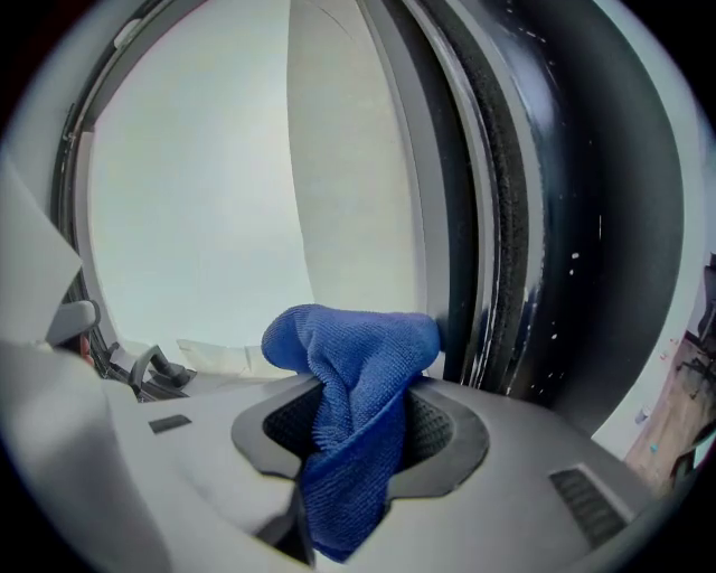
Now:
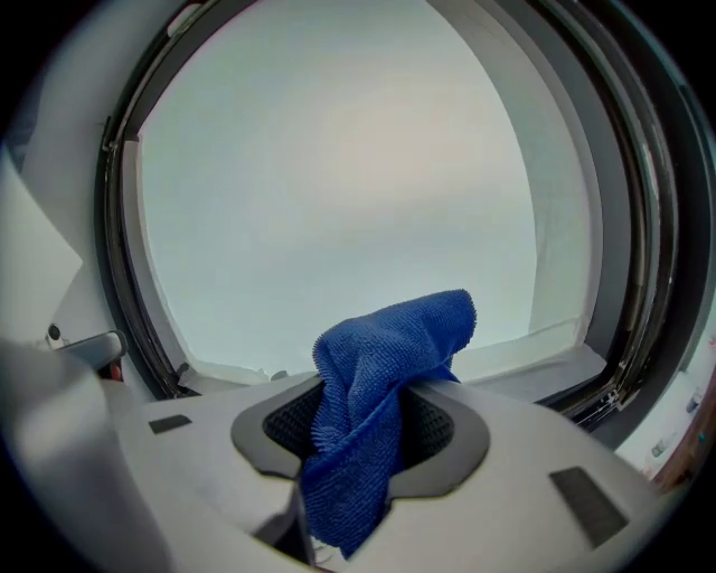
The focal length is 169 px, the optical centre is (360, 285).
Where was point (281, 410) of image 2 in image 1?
on the gripper
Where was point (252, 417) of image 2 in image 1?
on the gripper
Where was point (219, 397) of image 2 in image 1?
on the gripper
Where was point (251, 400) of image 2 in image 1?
on the gripper
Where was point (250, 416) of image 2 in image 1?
on the gripper
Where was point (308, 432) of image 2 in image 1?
on the gripper
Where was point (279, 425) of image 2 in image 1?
on the gripper
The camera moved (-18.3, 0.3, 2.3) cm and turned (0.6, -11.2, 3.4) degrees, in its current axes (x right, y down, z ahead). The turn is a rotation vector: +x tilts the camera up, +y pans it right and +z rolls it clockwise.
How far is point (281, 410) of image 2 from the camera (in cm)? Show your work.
In image 1: it moves with the camera, so can't triangulate
Depth by eye ≈ 5.9 cm
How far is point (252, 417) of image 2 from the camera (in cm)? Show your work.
In image 1: it moves with the camera, so can't triangulate
Depth by eye ≈ 4.8 cm
